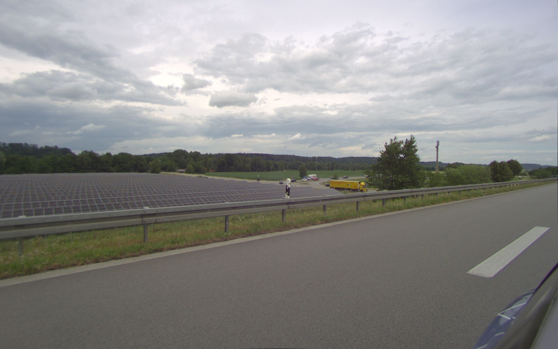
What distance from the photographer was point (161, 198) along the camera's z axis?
6289 centimetres

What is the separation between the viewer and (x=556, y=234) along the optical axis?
22.8 ft

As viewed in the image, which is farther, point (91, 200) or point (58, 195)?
point (58, 195)

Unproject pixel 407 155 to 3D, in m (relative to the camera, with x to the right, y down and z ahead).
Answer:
(12.26, -1.43, 26.73)

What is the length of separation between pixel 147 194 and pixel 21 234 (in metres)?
63.2

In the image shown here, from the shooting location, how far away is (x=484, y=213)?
10.6 m

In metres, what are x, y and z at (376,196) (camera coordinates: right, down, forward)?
(4.03, 0.97, 11.45)

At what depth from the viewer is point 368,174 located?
27.6 metres

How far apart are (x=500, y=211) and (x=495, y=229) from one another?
422 centimetres

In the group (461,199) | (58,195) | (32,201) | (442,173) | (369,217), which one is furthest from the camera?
(58,195)

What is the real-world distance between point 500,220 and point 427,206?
358 centimetres

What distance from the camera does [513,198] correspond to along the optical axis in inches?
644

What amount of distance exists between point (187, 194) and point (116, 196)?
47.9 ft

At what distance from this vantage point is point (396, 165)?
28.2 meters

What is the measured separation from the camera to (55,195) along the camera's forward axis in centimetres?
5997

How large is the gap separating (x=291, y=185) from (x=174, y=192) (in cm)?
7172

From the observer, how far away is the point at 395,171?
87.7 ft

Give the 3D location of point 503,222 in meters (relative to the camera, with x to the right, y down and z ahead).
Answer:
(6.82, 1.47, 8.62)

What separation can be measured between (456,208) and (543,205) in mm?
4988

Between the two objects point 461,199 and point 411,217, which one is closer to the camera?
point 411,217

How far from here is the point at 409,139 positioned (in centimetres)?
2701

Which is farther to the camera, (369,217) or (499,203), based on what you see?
(499,203)

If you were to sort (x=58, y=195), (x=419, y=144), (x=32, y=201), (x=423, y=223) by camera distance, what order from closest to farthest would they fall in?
(x=423, y=223) → (x=419, y=144) → (x=32, y=201) → (x=58, y=195)
